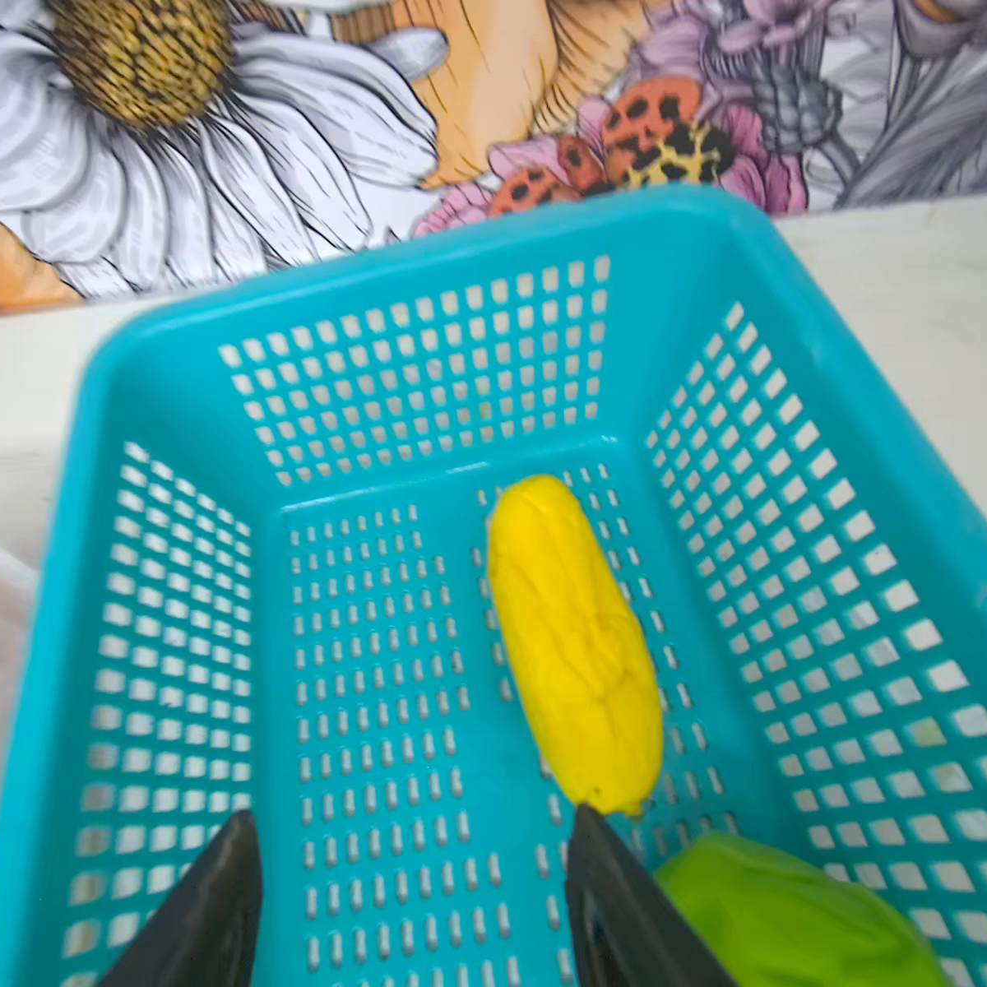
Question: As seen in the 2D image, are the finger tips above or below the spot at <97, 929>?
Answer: above

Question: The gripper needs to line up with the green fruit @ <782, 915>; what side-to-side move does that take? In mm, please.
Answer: right by 96 millimetres

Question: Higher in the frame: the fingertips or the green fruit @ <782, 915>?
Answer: the fingertips

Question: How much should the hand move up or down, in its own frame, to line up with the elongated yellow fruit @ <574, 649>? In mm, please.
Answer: down by 39 millimetres

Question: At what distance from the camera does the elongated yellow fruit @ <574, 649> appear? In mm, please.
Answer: approx. 196 millimetres

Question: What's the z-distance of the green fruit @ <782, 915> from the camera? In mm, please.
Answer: approx. 145 millimetres

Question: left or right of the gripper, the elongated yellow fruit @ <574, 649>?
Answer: right

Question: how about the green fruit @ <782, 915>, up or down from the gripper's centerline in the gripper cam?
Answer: down

